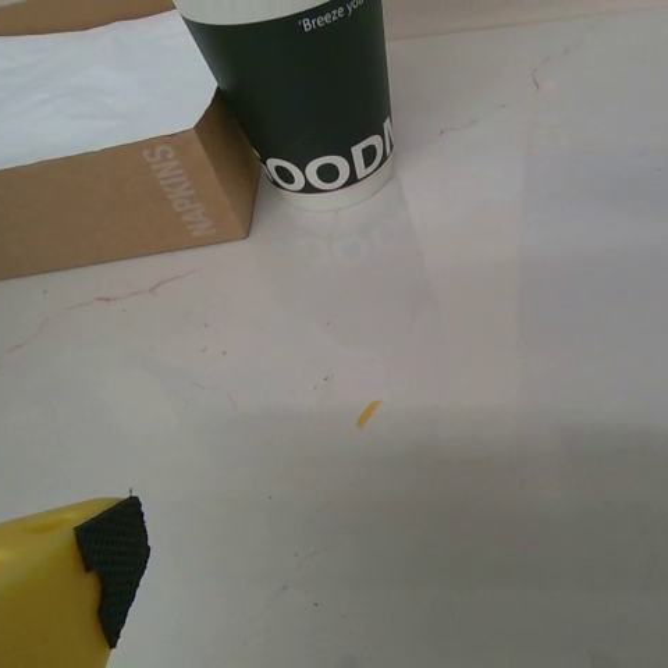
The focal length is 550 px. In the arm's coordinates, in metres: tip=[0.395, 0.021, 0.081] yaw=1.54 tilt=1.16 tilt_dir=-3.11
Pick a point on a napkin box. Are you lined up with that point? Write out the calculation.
Napkin box: at (99, 195)
Spot straight below the gripper: (443, 620)
Offset right in the image ≈ -0.141 m
Offset up in the image ≈ 0.162 m
Image right, in the arm's axes = (cos(yaw), sin(yaw)) = (cos(1.54), sin(1.54)) = (0.031, 1.000)
Image up, in the arm's axes = (-sin(yaw), cos(yaw)) = (-1.000, 0.031)
Move = offset right · image right + offset up · image up = -0.141 · (0.031, 1.000) + 0.162 · (-1.000, 0.031) = (-0.166, -0.136) m
Goal = tip + move = (0.395, 0.021) + (-0.166, -0.136) = (0.229, -0.115) m
Distance to move = √((-0.166)² + (-0.136)²) = 0.215 m
Lined up (within 0.02 m)? 0.215 ≥ 0.02, so no
